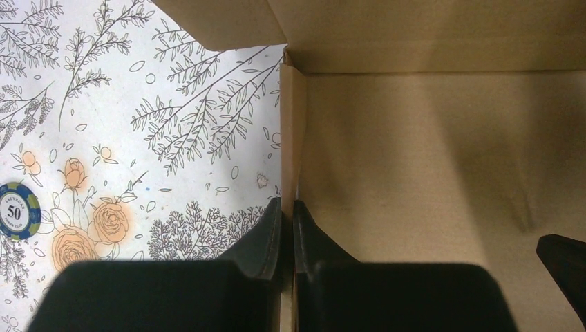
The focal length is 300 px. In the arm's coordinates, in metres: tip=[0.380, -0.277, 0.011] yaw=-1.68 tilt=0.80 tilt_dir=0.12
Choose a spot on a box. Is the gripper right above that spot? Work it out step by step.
Box: pixel (434, 86)
Spot straight below the gripper: (292, 204)
Error right in the image ≈ 0.065 m
Error up in the image ≈ 0.057 m
Image right, in the arm's axes = (cos(yaw), sin(yaw)) = (cos(-1.68), sin(-1.68)) = (-0.109, -0.994)
Image up, in the arm's axes = (-sin(yaw), cos(yaw)) = (0.994, -0.109)
Move = error right × image right + error up × image up = 0.065 × (-0.109, -0.994) + 0.057 × (0.994, -0.109) = (0.050, -0.071) m
New position = tip + move = (0.380, -0.277) + (0.050, -0.071) = (0.430, -0.348) m
Length of the move = √(0.050² + (-0.071)²) = 0.087 m
Lined up (within 0.02 m)? 0.087 ≥ 0.02, so no
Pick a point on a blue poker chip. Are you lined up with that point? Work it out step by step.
Blue poker chip: pixel (19, 202)
Spot straight below the gripper: (292, 204)
Error right in the image ≈ -0.192 m
Error up in the image ≈ -0.010 m
Image right, in the arm's axes = (cos(yaw), sin(yaw)) = (cos(-1.68), sin(-1.68)) = (-0.109, -0.994)
Image up, in the arm's axes = (-sin(yaw), cos(yaw)) = (0.994, -0.109)
Move = error right × image right + error up × image up = -0.192 × (-0.109, -0.994) + (-0.010) × (0.994, -0.109) = (0.011, 0.192) m
New position = tip + move = (0.380, -0.277) + (0.011, 0.192) = (0.391, -0.085) m
Length of the move = √(0.011² + 0.192²) = 0.192 m
Lined up (within 0.02 m)? 0.192 ≥ 0.02, so no
